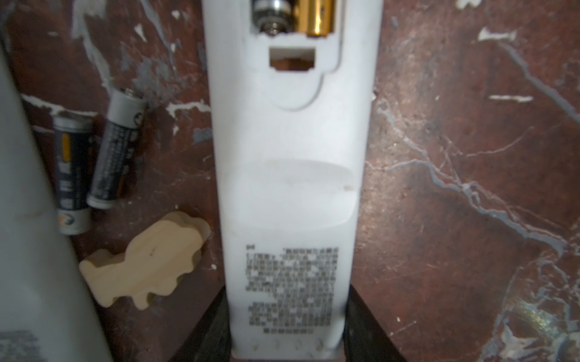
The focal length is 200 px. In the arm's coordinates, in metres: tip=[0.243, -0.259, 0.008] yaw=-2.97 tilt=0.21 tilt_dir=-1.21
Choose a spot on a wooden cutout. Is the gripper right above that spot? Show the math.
Wooden cutout: pixel (162, 254)
Spot straight below the gripper: (287, 297)
Error right in the image ≈ -0.050 m
Error up in the image ≈ 0.025 m
Image right, in the arm's axes = (cos(yaw), sin(yaw)) = (cos(-2.97), sin(-2.97)) = (-0.985, -0.171)
Image up, in the arm's axes = (-sin(yaw), cos(yaw)) = (0.171, -0.985)
Move = error right * image right + error up * image up = -0.050 * (-0.985, -0.171) + 0.025 * (0.171, -0.985) = (0.054, -0.016) m
Target = tip + move = (0.243, -0.259) + (0.054, -0.016) = (0.297, -0.275) m
Distance to move = sqrt(0.054^2 + (-0.016)^2) = 0.056 m
Lined up (within 0.02 m)? 0.056 >= 0.02, so no
